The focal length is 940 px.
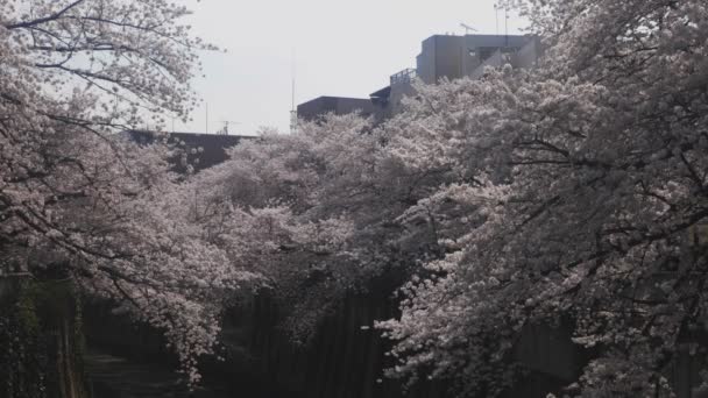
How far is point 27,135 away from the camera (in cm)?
1152

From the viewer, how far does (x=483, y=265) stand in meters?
10.6

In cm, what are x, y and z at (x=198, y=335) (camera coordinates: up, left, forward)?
(-266, 302, 1823)

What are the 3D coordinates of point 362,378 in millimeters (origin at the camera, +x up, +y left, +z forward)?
(-5001, -243, 26047)

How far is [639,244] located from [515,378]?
25.8 feet

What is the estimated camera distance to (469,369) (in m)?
12.2

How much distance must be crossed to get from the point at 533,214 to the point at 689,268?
1622mm

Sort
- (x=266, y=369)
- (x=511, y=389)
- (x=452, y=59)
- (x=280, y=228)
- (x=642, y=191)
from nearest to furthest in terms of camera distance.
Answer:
(x=642, y=191), (x=511, y=389), (x=280, y=228), (x=266, y=369), (x=452, y=59)

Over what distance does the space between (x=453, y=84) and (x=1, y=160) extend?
20.7 meters

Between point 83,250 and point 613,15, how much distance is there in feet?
24.1

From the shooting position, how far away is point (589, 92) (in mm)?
9219

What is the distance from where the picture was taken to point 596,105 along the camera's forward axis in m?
9.27

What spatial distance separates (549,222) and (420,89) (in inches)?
870

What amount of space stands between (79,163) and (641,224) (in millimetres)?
8402

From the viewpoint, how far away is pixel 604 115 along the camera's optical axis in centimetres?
882

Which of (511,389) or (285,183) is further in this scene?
(285,183)

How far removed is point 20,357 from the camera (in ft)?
44.3

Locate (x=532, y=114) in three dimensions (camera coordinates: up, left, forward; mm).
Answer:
(859, -1820, 9539)

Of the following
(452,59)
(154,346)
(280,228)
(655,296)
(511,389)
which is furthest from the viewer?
(452,59)

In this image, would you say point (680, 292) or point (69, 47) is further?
point (69, 47)

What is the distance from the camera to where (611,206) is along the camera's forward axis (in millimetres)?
8531

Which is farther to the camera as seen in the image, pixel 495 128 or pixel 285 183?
pixel 285 183

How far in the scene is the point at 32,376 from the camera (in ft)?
45.7
